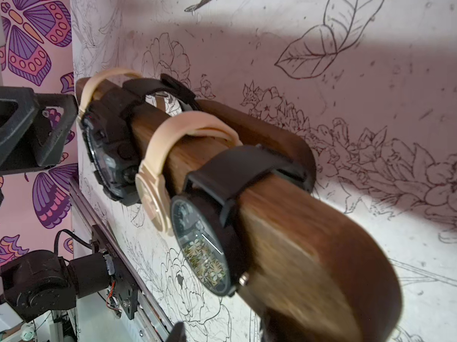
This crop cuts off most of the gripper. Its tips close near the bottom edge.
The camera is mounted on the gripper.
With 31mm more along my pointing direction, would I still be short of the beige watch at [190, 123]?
yes
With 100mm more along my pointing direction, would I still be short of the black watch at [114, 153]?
no
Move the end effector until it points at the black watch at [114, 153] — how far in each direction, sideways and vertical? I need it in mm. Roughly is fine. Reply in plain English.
Aligning the claw with the black watch at [114, 153] in the gripper's frame takes 58mm left and 44mm up.
